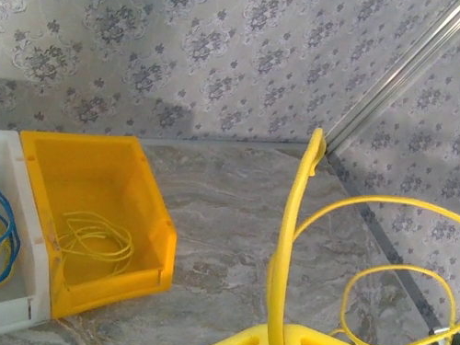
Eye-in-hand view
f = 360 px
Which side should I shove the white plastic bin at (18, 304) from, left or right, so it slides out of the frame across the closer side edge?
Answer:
right
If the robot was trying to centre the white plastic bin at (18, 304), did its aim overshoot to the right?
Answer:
yes
